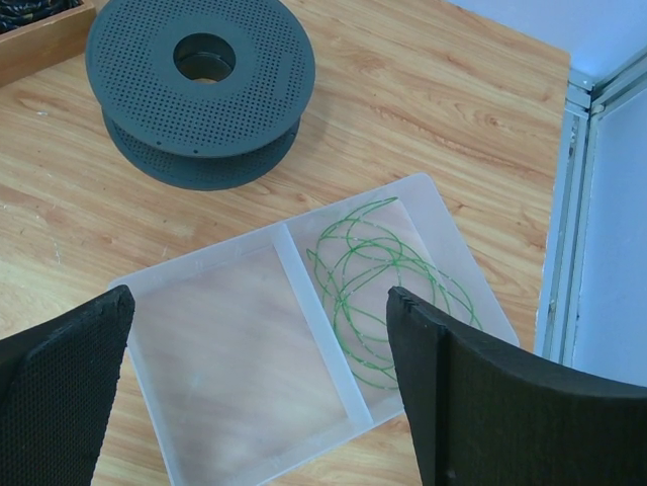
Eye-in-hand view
In this shot, the vertical image direction of the spool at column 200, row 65 with respect to the perforated disc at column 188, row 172 is up.
Direction to move the gripper sideways, away from the perforated disc: right.
The direction the spool must move sideways to be horizontally centred in the image is right.
